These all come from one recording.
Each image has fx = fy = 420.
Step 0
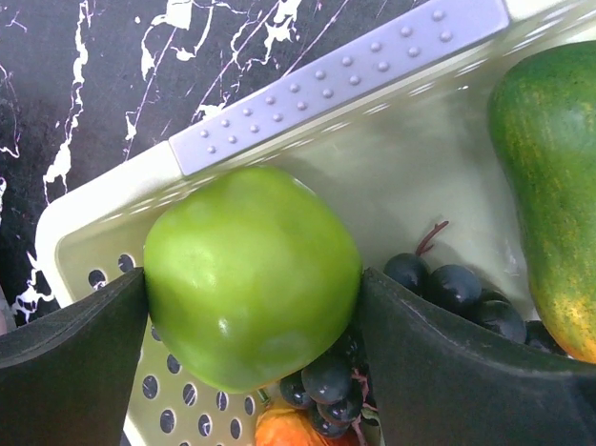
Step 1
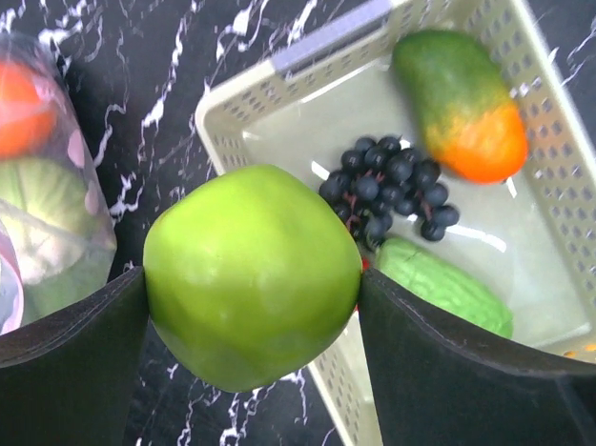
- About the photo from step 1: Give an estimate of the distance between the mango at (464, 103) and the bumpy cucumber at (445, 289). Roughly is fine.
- 0.13m
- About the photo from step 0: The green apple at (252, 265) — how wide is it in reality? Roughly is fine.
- 0.07m
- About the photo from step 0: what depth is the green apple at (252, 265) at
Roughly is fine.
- 0.12m
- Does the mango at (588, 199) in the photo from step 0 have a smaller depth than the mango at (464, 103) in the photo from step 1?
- yes
